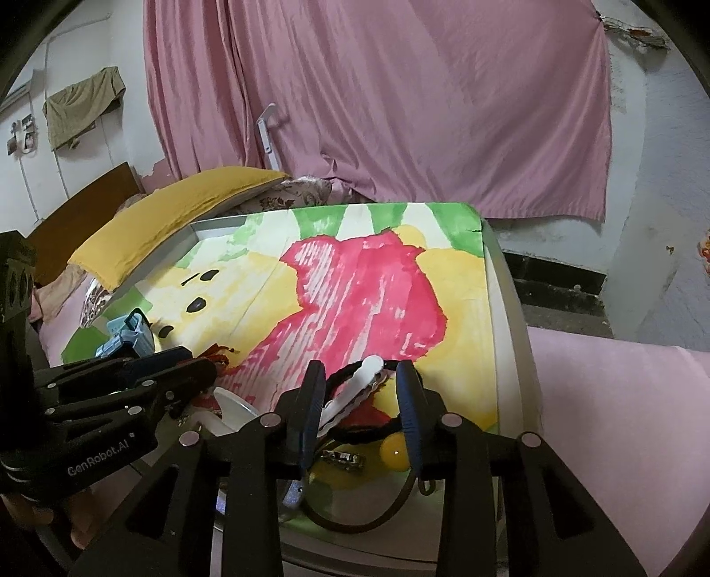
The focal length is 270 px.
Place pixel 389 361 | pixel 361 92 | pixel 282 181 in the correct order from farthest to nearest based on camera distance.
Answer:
pixel 361 92 → pixel 282 181 → pixel 389 361

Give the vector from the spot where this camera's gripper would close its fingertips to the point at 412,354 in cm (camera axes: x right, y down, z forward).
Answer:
(3.2, -0.3, 3.1)

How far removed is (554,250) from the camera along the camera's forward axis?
3.457 feet

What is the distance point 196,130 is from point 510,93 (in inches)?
64.25

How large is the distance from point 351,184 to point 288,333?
1127 mm

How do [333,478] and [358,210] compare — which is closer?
[333,478]

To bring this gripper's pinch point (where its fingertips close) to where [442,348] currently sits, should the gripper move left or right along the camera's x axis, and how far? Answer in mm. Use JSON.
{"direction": "right", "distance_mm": 51}

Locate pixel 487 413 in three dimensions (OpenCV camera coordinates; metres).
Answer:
(0.068, 0.060, 0.123)

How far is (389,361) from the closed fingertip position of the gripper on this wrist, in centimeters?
3.0

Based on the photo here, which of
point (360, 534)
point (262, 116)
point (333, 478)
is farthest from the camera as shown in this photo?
point (262, 116)

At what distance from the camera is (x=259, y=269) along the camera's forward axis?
248 millimetres

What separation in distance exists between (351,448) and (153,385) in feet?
0.342

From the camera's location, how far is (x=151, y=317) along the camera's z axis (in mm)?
218

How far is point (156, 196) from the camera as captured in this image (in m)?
0.544

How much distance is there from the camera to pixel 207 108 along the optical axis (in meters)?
1.064

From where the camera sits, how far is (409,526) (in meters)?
0.087

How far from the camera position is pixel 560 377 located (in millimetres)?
132

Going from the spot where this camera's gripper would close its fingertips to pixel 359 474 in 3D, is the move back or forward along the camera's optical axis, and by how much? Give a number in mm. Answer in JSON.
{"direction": "back", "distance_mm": 19}

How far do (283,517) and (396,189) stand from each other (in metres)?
1.250

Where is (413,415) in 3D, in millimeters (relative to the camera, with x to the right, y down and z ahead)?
(18, 37, 80)

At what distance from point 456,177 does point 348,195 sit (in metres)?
0.473

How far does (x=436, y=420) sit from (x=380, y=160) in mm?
1215

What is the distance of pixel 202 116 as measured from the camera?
3.678 ft

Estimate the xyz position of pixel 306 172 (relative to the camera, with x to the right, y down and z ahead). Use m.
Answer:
(-0.245, -0.622, 1.218)

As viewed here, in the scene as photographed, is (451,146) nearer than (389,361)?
No

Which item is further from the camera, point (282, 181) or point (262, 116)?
point (262, 116)

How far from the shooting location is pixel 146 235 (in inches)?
16.48
